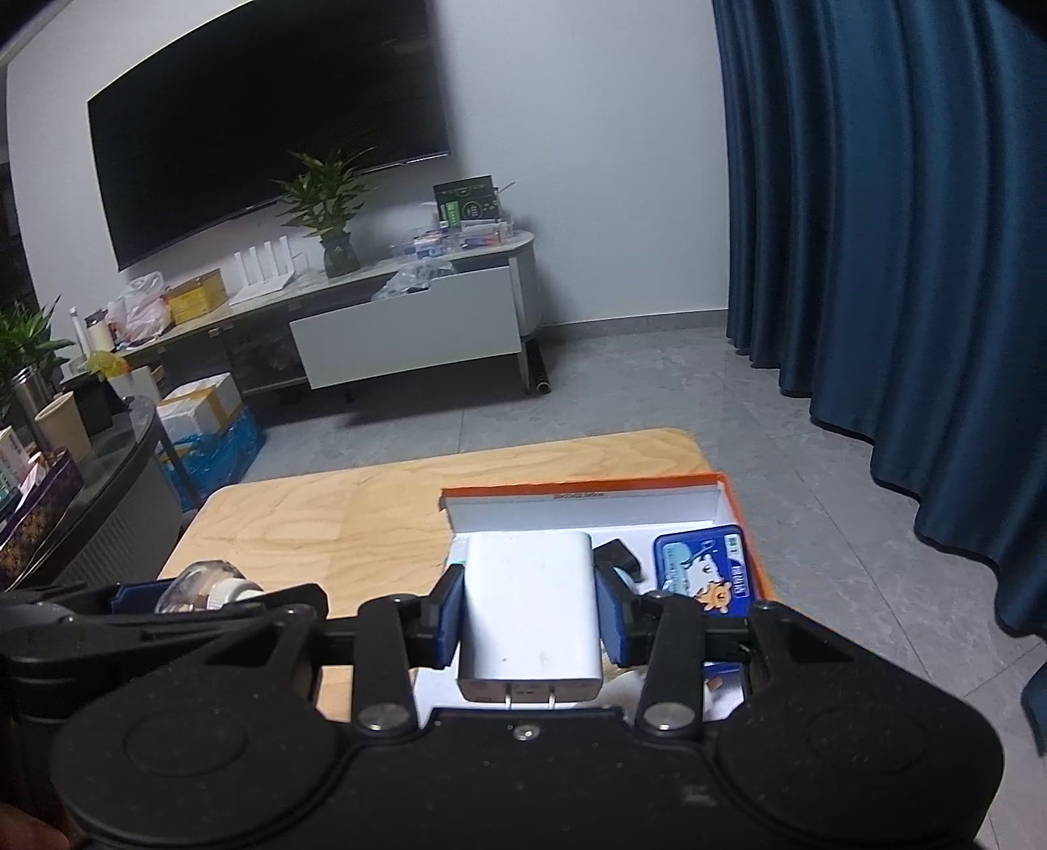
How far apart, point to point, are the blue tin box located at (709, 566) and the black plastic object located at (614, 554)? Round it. About 8 cm apart.
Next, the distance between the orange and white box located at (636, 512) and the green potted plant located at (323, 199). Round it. Around 128 cm.
